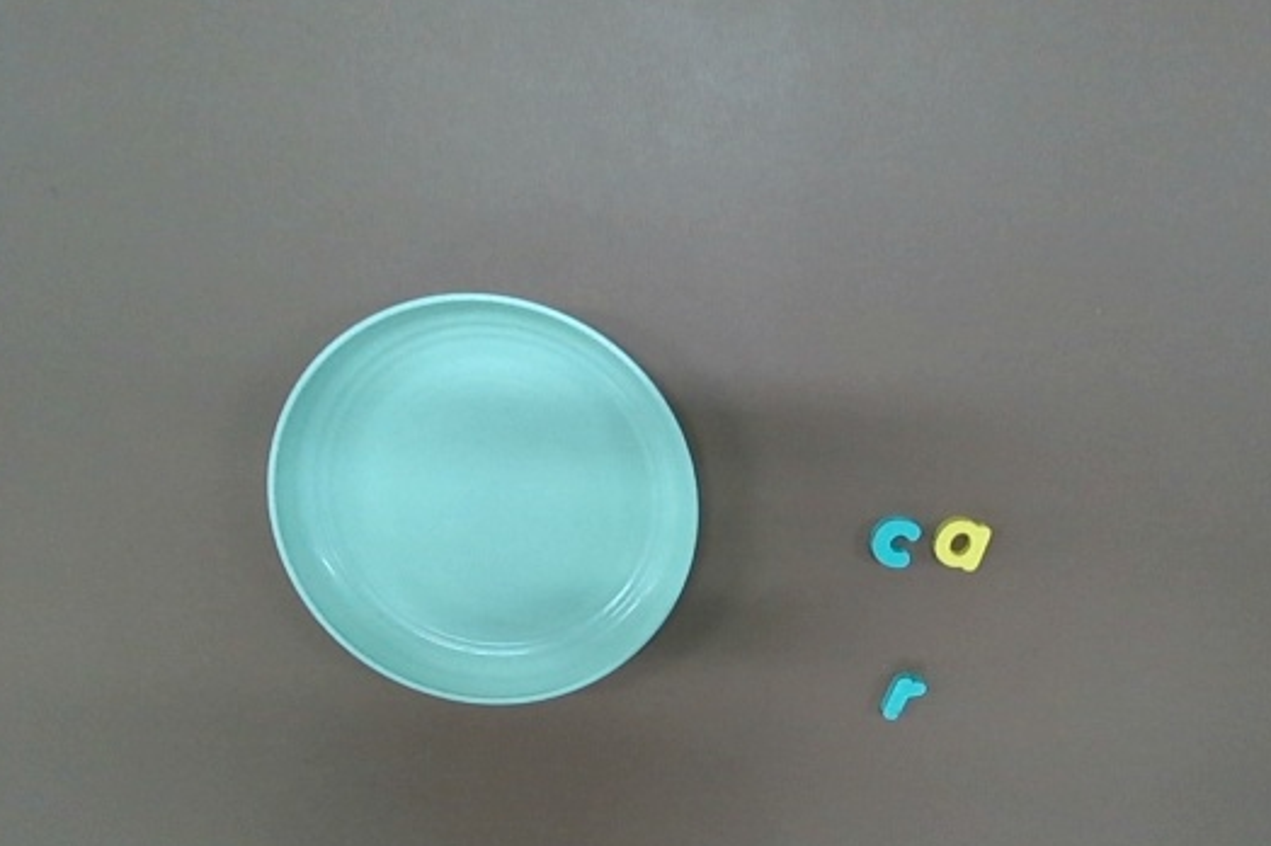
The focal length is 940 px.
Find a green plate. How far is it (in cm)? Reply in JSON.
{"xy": [483, 486], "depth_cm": 45.1}
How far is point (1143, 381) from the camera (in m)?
0.440
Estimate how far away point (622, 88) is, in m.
0.396
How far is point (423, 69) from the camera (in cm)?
39.2
